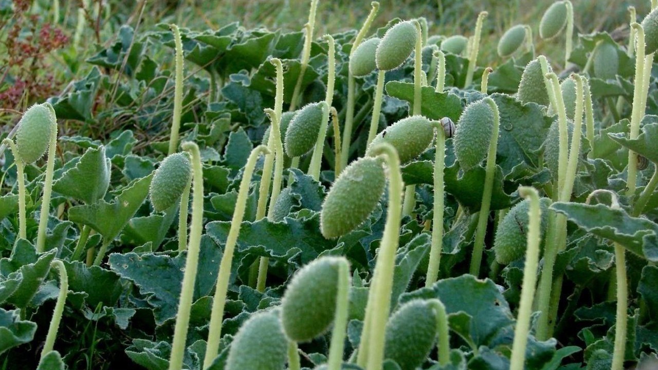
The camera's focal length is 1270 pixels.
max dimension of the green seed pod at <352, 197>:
43 mm
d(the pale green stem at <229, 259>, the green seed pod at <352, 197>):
63 mm
